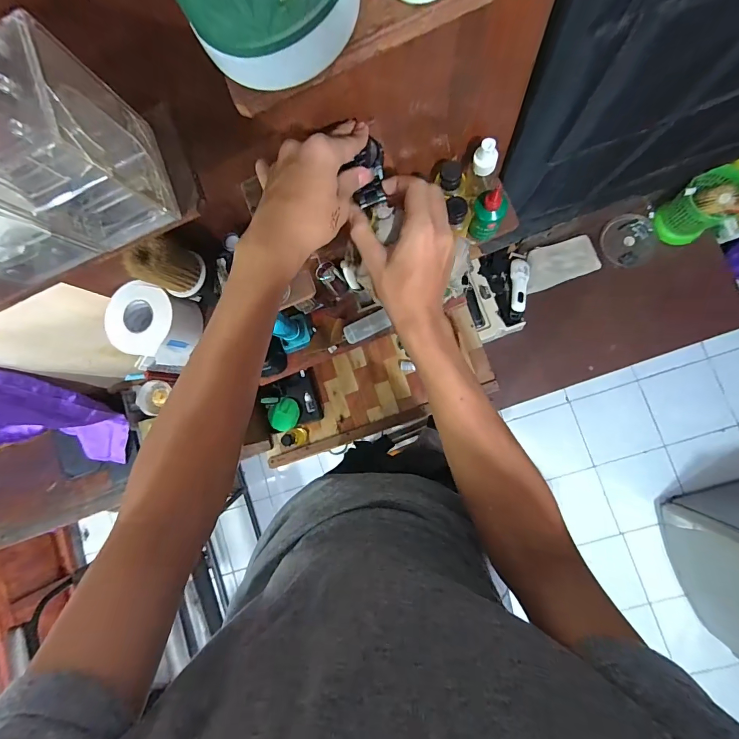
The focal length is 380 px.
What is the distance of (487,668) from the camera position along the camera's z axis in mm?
209

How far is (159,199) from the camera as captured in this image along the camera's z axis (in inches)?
9.92

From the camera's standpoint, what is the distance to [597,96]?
41.8cm

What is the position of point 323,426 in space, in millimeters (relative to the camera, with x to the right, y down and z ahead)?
(-110, 137, 912)

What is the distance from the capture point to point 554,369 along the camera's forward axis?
101.3 cm

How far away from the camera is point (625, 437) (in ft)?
5.341

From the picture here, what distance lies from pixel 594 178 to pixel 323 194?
58.7 cm

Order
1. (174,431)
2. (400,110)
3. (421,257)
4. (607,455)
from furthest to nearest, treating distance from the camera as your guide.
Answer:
(607,455) → (400,110) → (421,257) → (174,431)

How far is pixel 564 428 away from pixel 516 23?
167.4 cm

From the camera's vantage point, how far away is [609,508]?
5.374ft

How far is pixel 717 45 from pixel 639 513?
1.741 meters

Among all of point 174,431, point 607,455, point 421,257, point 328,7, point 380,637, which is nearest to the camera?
point 328,7

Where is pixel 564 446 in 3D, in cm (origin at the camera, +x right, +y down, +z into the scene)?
(87.7, 34.6, 170.6)

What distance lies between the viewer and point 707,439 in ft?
5.341

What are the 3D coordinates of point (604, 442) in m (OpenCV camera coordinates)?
(1.021, 0.319, 1.647)

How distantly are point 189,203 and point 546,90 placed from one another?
38.3 centimetres

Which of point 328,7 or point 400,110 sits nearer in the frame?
point 328,7

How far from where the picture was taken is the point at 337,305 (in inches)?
32.15

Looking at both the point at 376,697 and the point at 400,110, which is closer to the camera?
the point at 376,697

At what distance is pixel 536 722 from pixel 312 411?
2.476 feet

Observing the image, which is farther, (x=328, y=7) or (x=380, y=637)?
(x=380, y=637)

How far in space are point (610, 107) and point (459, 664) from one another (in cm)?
58.5

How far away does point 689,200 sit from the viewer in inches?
33.37
